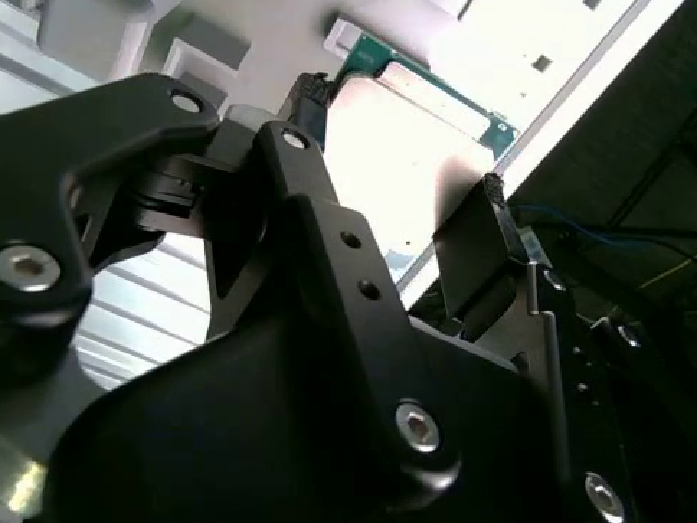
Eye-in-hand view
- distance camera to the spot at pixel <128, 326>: 0.458 m
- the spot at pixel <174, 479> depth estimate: 0.058 m
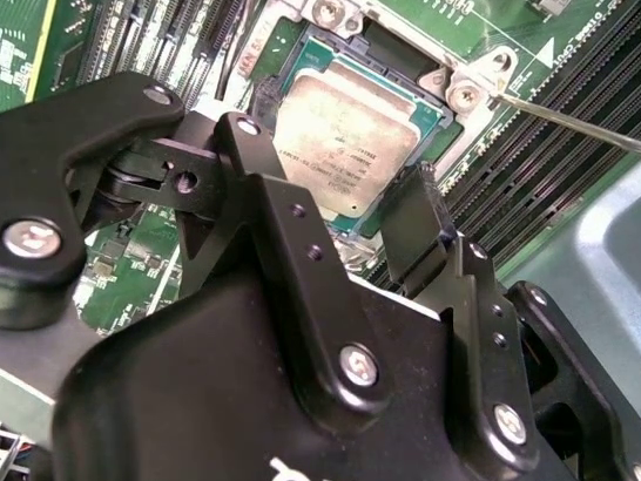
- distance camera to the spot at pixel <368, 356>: 0.070 m
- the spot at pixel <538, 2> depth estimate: 0.121 m
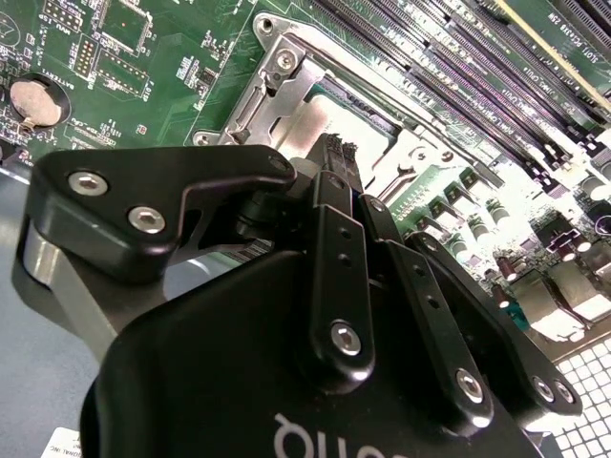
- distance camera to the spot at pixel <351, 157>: 0.155 m
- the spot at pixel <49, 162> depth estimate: 0.073 m
